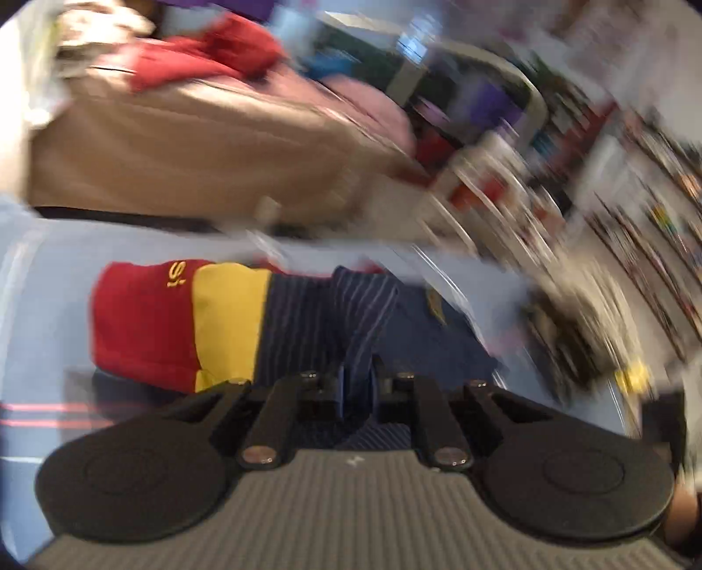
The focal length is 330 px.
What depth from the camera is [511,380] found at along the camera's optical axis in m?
0.478

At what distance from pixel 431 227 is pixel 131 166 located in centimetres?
112.4

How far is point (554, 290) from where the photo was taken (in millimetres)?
547

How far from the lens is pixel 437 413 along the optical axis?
0.254 feet

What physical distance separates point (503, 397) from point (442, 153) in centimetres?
320.4

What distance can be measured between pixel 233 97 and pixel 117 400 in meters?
0.832

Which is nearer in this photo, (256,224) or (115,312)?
(115,312)

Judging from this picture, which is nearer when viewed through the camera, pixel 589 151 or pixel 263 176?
pixel 263 176

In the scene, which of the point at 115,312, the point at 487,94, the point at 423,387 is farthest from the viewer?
the point at 487,94

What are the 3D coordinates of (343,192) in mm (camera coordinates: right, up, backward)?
(-50, 364, -1207)

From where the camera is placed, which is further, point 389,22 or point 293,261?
point 389,22

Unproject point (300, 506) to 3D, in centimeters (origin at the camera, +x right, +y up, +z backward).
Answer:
(-1.0, -3.9, -4.8)

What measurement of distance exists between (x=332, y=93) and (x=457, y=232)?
77.9 centimetres

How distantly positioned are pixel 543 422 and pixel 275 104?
3.271ft

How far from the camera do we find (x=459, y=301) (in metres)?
0.544

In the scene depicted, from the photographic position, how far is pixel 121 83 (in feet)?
1.728

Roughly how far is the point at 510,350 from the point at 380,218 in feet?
5.111

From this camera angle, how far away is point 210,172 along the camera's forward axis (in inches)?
33.88

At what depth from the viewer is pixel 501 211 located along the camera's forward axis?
1.115 m

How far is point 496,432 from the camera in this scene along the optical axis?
6.8cm

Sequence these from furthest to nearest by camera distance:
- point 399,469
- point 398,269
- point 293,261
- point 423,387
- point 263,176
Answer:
point 263,176 → point 398,269 → point 293,261 → point 423,387 → point 399,469

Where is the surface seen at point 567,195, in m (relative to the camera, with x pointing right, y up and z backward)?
(2.104, 0.922, -2.661)

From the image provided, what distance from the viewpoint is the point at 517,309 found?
0.613 m
